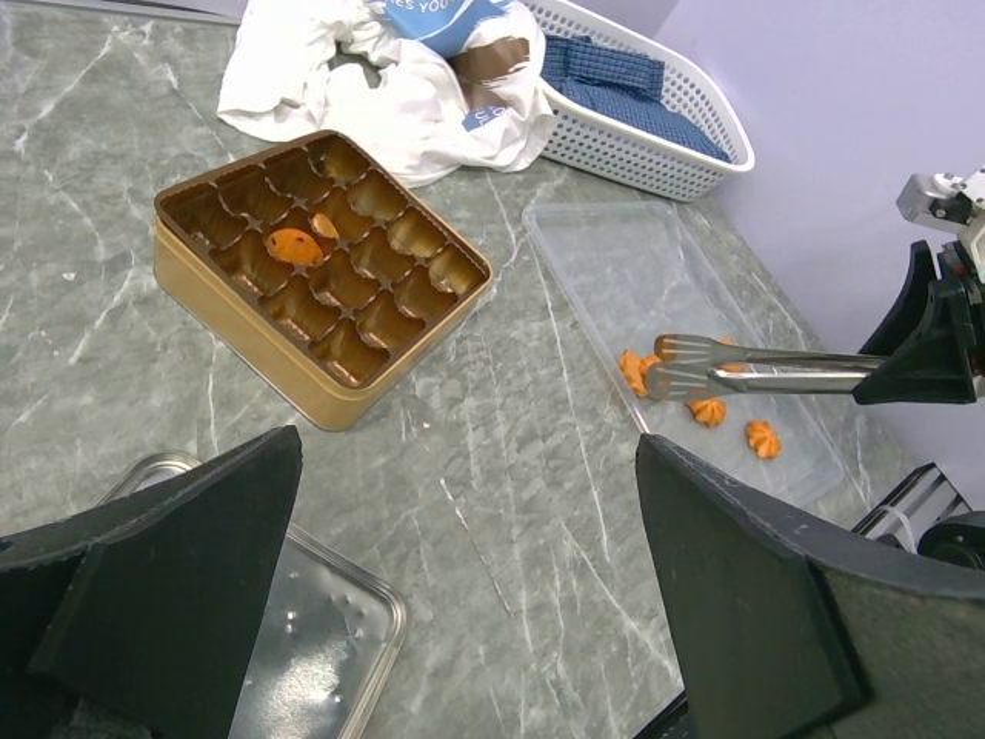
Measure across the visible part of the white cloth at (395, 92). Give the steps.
Physical size ≈ 30.4 cm
Opposite edges: (221, 91), (542, 94)
Size in the image = √((542 − 221)² + (94 − 91)²) = 321 px
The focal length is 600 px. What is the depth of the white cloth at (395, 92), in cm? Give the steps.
Depth = focal length × physical size / size in the image = 600 × 30.4 / 321 = 56.8 cm
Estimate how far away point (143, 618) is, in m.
0.084
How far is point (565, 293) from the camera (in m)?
0.600
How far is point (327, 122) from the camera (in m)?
0.547
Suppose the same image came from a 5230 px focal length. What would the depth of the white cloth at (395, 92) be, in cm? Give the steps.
Depth = focal length × physical size / size in the image = 5230 × 30.4 / 321 = 495.3 cm
